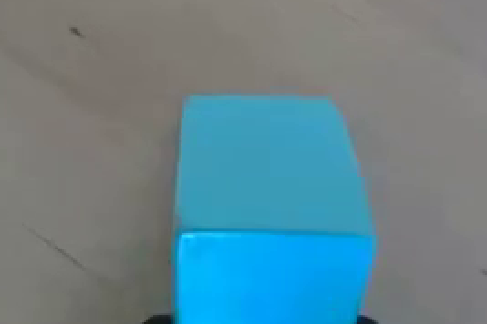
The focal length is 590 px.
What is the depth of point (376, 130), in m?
0.12
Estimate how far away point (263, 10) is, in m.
0.12
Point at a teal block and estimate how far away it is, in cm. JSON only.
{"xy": [270, 243], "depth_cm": 8.5}
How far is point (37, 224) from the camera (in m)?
0.12
